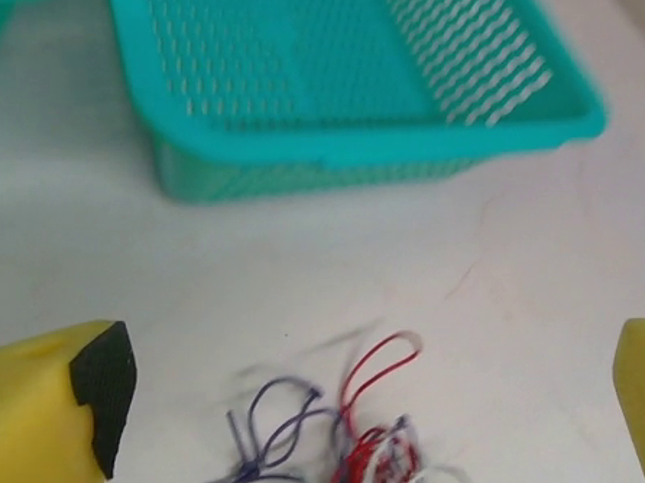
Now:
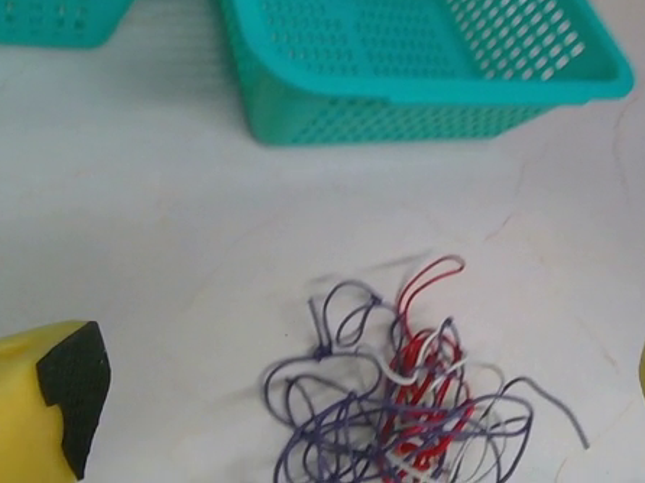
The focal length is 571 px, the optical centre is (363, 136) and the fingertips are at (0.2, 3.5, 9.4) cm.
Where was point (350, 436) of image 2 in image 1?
out of view
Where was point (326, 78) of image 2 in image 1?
[244, 140]
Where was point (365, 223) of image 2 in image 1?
[300, 294]
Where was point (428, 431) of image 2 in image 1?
out of view
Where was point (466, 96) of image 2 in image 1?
[421, 147]
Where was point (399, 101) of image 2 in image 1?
[340, 162]
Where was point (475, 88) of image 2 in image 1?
[431, 138]
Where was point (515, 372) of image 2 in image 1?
[482, 469]
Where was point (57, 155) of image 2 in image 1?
out of view
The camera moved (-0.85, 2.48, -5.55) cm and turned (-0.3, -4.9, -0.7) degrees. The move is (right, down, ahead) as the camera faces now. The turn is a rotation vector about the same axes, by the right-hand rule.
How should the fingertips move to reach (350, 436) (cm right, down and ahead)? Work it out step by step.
Match in image 1: out of view, so can't triangulate
Depth ≈ 27.0 cm
Right of the camera = (x − centre x) × depth ÷ focal length = (350 − 363) × 27.0 ÷ 571 = -0.6 cm
Down from the camera = (y − centre y) × depth ÷ focal length = (436 − 136) × 27.0 ÷ 571 = 14.2 cm
From the fingertips = (right, down, depth) − fingertips = (-0.6, 14.2, 27.0) − (0.2, 3.5, 9.4) = (-0.8, 10.7, 17.6) cm
Would closing now pinch that exact spot? no
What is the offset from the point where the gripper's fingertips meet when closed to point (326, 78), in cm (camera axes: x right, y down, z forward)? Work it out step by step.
Match in image 1: (244, 140)
Lens distortion: small
With the camera's turn undone = (244, 140) rotated by (0.3, 4.9, 0.7) degrees = (294, 136)
Parallax in y = 136 − 78 = 58 px
Pixels from centre = 136 − 136 = 0 px
Depth = (focal length × move down − pixels from centre × move ahead) ÷ parallax = (571 × 2.48 − 0 × (-5.55)) ÷ 58 = (1416.08 − 0) ÷ 58 = 1416.08 ÷ 58 = 24.4 cm
Right of the camera = (x − centre x) × depth ÷ focal length = (326 − 363) × 24.4 ÷ 571 = -1.6 cm
Down from the camera = (y − centre y) × depth ÷ focal length = (78 − 136) × 24.4 ÷ 571 = -2.5 cm
From the fingertips = (right, down, depth) − fingertips = (-1.6, -2.5, 24.4) − (0.2, 3.5, 9.4) = (-1.8, -6.0, 15.0) cm
Would closing now pinch that exact spot? no
